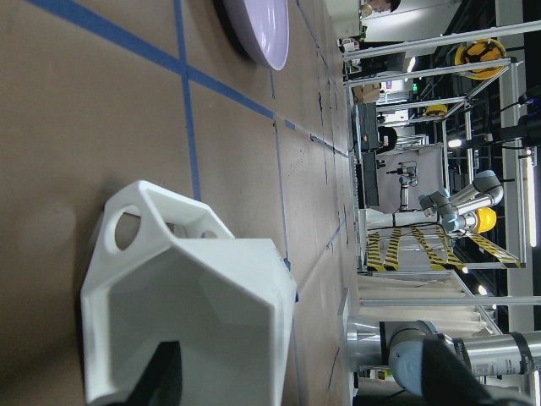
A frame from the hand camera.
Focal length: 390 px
Given the spot at (140, 85) and the spot at (332, 282), return the one closer to the camera.
The spot at (140, 85).
Is the spot at (269, 21) farther from the camera than the spot at (35, 299)?
Yes.
Is the spot at (76, 184) set back farther from the camera than the spot at (199, 156)?
No.
I want to know how far the spot at (275, 354) is from the camera. Roughly is fine. Write numbers in words.
Fourteen centimetres.
What is the distance between the spot at (275, 354) and the spot at (269, 21), measured point to point? Roughly is fine. Write numbers in words.
Forty centimetres.
What's the spatial distance between the spot at (35, 299) and the spot at (332, 282)? Roughly is fine. Write numbers in words.
Eighty-five centimetres.
